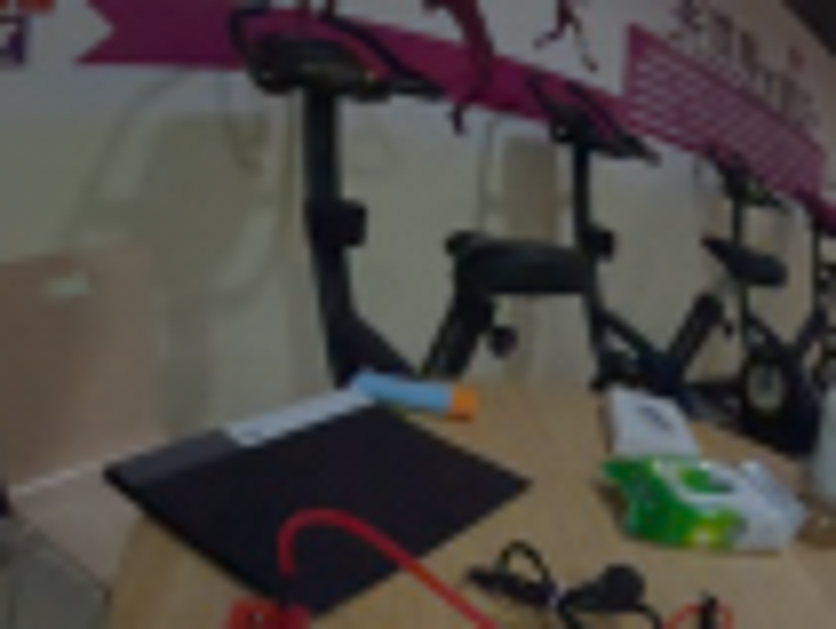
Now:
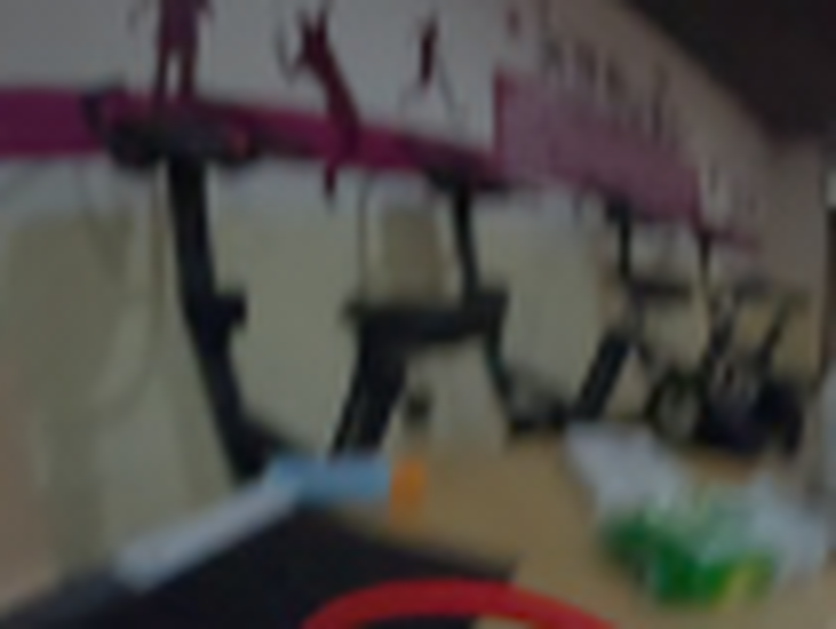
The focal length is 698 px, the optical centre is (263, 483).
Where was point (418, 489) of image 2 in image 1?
[472, 409]
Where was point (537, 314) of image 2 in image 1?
[645, 270]
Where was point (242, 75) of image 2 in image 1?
[384, 6]
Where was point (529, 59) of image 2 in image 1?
[665, 23]
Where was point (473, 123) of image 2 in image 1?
[604, 76]
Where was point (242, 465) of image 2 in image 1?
[342, 367]
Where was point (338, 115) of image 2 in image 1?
[473, 53]
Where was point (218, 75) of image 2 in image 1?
[360, 4]
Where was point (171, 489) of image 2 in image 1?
[276, 380]
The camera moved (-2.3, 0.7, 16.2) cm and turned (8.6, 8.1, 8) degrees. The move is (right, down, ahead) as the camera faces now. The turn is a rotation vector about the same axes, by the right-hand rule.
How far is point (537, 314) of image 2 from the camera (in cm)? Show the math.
In image 1: (645, 270)
Lens distortion: too large to triangulate
Estimated depth ~ 298.9 cm
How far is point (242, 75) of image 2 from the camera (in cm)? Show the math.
In image 1: (384, 6)
Lens distortion: too large to triangulate
Estimated depth ~ 185.8 cm
